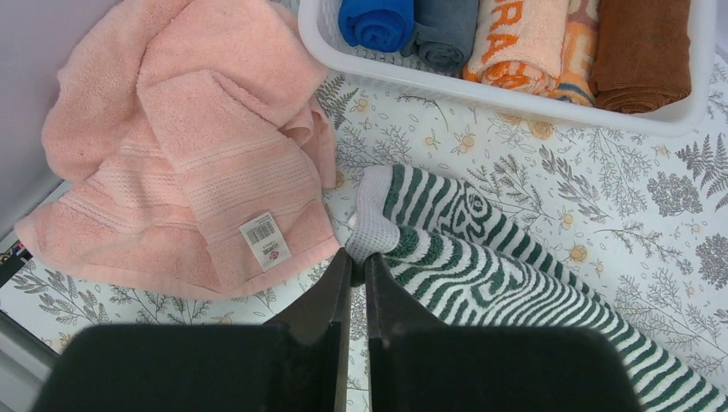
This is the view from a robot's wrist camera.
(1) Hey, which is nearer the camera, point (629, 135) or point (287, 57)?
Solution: Point (287, 57).
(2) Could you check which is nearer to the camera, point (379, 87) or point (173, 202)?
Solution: Point (173, 202).
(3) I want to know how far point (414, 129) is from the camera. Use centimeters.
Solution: Approx. 38.0 centimeters.
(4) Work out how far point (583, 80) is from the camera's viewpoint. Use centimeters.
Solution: Approx. 33.8 centimeters.
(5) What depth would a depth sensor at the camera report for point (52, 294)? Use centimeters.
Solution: Approx. 31.5 centimeters.
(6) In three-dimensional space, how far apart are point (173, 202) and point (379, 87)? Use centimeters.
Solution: Approx. 22.4 centimeters.
